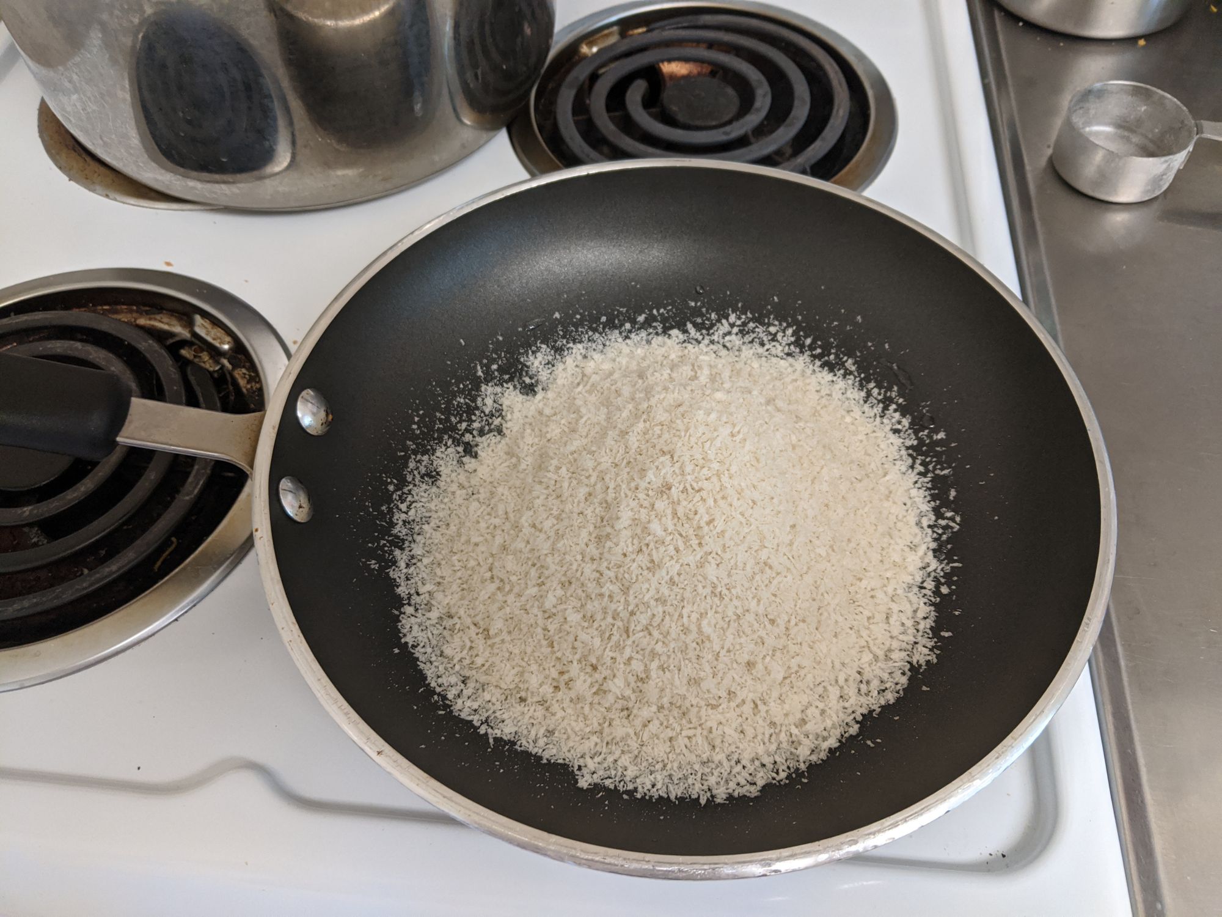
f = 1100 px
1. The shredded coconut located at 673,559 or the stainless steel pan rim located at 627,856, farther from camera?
shredded coconut
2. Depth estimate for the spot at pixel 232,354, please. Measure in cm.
44.1
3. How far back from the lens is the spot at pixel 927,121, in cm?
51.3
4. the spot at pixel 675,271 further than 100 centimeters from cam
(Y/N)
N
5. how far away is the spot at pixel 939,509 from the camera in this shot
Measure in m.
0.416
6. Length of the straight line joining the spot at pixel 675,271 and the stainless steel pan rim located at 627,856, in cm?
26.3
